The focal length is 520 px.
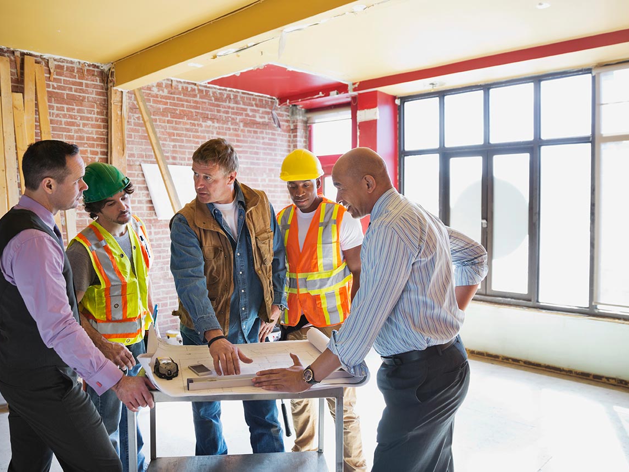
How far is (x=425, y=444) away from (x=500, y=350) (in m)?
4.44

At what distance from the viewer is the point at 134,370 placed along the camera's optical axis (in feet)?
9.29

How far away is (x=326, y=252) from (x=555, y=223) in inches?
149

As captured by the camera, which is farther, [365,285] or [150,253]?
[150,253]

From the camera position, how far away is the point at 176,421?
397 centimetres

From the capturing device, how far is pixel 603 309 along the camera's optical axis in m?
5.41

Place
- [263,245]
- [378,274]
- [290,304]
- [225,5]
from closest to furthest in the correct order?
[378,274], [263,245], [290,304], [225,5]

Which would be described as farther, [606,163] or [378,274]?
[606,163]

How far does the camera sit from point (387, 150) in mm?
6733

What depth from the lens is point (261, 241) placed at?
2.45 metres

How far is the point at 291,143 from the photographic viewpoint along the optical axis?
25.6 feet

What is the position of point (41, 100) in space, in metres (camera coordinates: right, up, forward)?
(-2.71, 1.34, 5.02)

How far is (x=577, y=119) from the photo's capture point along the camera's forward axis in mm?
5550

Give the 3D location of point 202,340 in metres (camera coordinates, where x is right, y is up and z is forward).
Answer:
(-0.51, -0.47, 2.33)

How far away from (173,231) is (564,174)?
189 inches

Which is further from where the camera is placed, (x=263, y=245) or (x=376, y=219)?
(x=263, y=245)

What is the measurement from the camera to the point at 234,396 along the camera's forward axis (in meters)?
1.66

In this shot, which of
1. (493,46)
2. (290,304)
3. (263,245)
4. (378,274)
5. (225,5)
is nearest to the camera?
(378,274)

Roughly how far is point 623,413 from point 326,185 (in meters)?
4.67

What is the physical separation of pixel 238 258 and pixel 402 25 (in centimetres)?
303

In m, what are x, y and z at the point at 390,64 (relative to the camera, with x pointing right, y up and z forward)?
(0.83, 1.89, 5.73)

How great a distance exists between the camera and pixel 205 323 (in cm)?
209

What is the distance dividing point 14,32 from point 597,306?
244 inches
